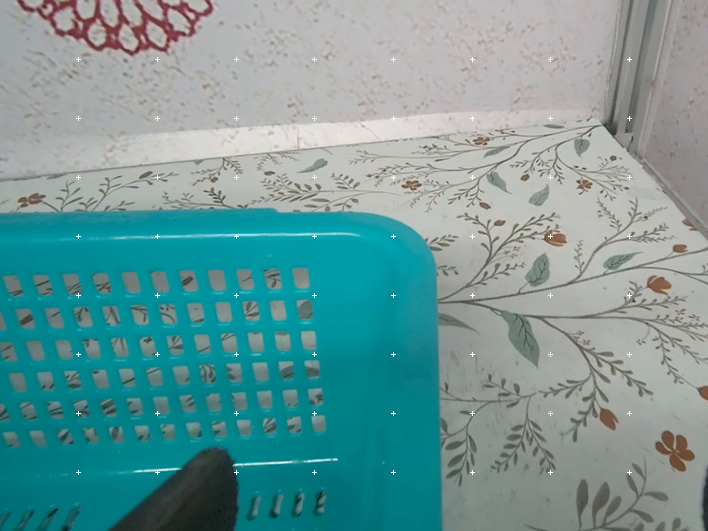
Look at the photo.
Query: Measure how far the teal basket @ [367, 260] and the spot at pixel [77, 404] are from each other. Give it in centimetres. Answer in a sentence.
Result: In the real scene, the teal basket @ [367, 260] and the spot at pixel [77, 404] are separated by 13.7 cm, point to point.
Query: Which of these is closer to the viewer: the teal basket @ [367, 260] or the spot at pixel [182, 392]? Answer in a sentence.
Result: Of the spot at pixel [182, 392] and the teal basket @ [367, 260], the one nearer the lens is the teal basket @ [367, 260].
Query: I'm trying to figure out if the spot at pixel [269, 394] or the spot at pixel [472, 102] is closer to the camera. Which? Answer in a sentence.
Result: Between the spot at pixel [269, 394] and the spot at pixel [472, 102], the one more in the foreground is the spot at pixel [269, 394].
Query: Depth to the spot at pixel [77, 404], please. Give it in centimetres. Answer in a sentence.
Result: From the lens, the spot at pixel [77, 404] is about 24.1 cm away.
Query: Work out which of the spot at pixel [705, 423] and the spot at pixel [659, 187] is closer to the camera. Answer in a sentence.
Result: Comparing the spot at pixel [705, 423] with the spot at pixel [659, 187], the nearer to the camera is the spot at pixel [705, 423].
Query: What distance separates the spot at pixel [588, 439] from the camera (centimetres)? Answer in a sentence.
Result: The picture puts the spot at pixel [588, 439] at a depth of 22.4 cm.
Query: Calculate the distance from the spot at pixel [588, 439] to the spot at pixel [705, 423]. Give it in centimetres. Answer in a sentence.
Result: The vector from the spot at pixel [588, 439] to the spot at pixel [705, 423] has a length of 6.0 cm.
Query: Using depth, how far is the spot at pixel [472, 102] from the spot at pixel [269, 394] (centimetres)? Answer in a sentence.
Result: The estimated distance from the spot at pixel [269, 394] to the spot at pixel [472, 102] is 35.6 cm.
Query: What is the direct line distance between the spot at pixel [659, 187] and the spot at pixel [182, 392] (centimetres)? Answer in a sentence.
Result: The Euclidean distance from the spot at pixel [659, 187] to the spot at pixel [182, 392] measures 35.6 cm.
